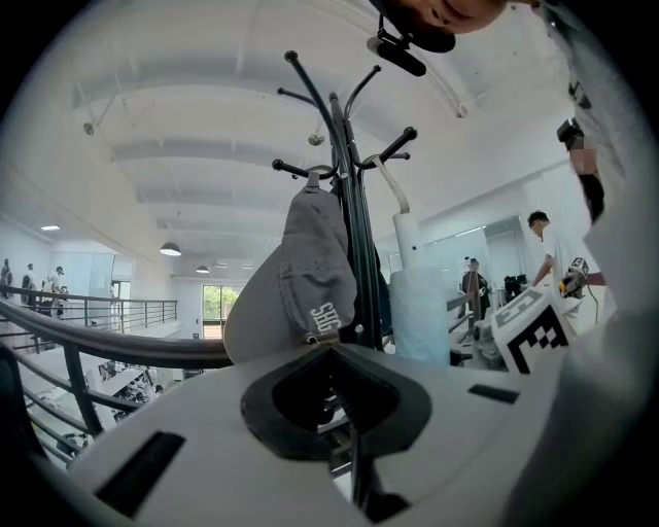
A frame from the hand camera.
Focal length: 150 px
As the crow flies, the black coat stand at pixel (x=351, y=206) to the grey cap at pixel (x=299, y=278) is 0.15 m.
Between the surface at (x=201, y=297) and the surface at (x=211, y=151), the one closer to the camera is the surface at (x=211, y=151).
From the viewpoint of this photo, the grey cap at pixel (x=299, y=278) is 0.15 m away.
